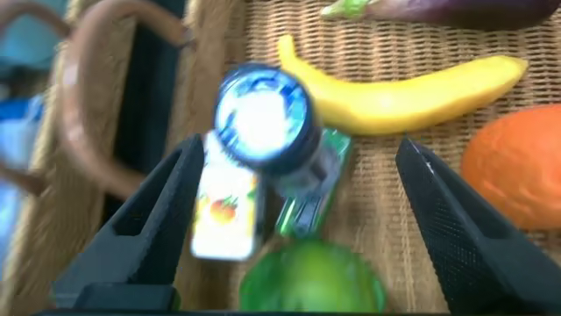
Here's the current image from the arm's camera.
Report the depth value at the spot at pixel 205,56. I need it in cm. approximately 20.7cm
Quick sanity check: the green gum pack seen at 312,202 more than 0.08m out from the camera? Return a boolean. true
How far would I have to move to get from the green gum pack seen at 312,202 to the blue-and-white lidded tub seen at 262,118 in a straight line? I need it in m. approximately 0.093m
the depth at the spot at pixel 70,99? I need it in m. approximately 0.119m
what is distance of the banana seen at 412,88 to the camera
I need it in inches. approximately 7.7in
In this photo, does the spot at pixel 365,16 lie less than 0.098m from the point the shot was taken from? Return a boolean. false
